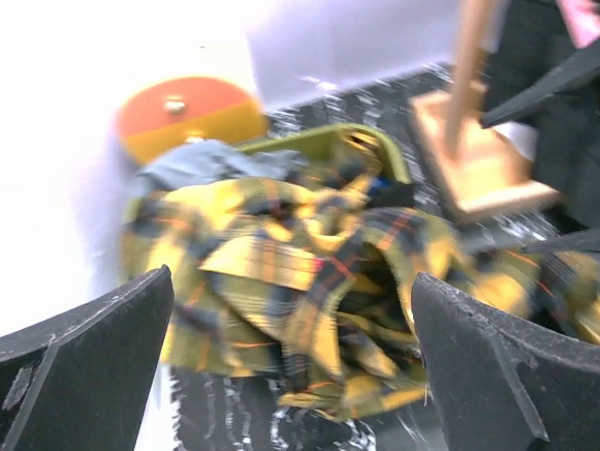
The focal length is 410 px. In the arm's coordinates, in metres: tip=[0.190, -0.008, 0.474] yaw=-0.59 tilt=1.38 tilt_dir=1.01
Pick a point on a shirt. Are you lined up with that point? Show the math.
Shirt: pixel (302, 275)
Spot straight below the gripper: (334, 371)
Offset right in the picture ≈ -0.022 m
Offset up in the picture ≈ 0.072 m
Picture right, in the arm's axes = (cos(yaw), sin(yaw)) = (cos(-0.59), sin(-0.59)) = (0.831, -0.556)
Picture up, in the arm's axes = (-sin(yaw), cos(yaw)) = (0.556, 0.831)
Move = offset right · picture right + offset up · picture up = -0.022 · (0.831, -0.556) + 0.072 · (0.556, 0.831) = (0.022, 0.072) m
Target = tip + move = (0.190, -0.008) + (0.022, 0.072) = (0.212, 0.064) m
Distance to move = √(0.022² + 0.072²) = 0.075 m
Lined up (within 0.02 m)? 0.075 ≥ 0.02, so no
